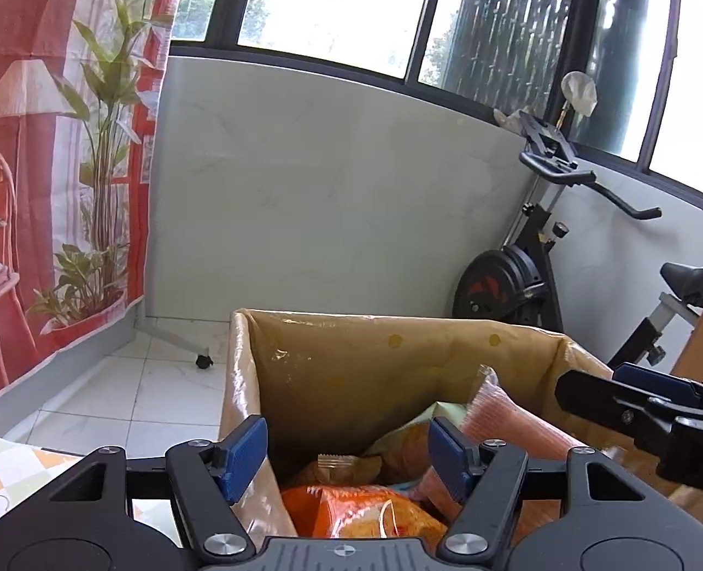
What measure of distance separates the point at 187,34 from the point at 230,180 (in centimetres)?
66.7

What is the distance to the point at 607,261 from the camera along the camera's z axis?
1.22 metres

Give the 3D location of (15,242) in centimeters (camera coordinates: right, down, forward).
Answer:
(-68.0, -10.7, 62.0)

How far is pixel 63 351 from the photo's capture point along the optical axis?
849 millimetres

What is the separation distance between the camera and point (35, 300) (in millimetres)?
703

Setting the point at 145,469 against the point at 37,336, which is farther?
the point at 37,336

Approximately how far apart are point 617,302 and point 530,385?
3.560 ft

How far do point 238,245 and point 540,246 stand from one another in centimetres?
109.4

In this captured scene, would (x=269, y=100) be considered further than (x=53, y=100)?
Yes

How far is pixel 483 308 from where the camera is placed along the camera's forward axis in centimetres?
152.7

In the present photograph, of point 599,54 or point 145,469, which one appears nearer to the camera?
point 145,469

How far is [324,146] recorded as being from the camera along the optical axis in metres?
1.45

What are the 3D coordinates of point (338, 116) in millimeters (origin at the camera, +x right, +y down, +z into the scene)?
(-46, -627, 1420)

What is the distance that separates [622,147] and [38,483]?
6.016 feet

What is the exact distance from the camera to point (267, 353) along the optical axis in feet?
0.84

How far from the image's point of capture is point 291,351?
0.26 m

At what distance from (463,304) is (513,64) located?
44.43 inches

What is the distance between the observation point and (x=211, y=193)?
141.2 centimetres

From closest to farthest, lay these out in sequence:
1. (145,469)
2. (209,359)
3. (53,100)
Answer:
(145,469) → (53,100) → (209,359)

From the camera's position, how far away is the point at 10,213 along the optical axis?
1.946 feet

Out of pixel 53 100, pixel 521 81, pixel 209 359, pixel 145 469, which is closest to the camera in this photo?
pixel 145 469

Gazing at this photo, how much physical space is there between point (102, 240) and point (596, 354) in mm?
1535

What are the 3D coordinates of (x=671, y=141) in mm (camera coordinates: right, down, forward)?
(1100, -532, 1028)
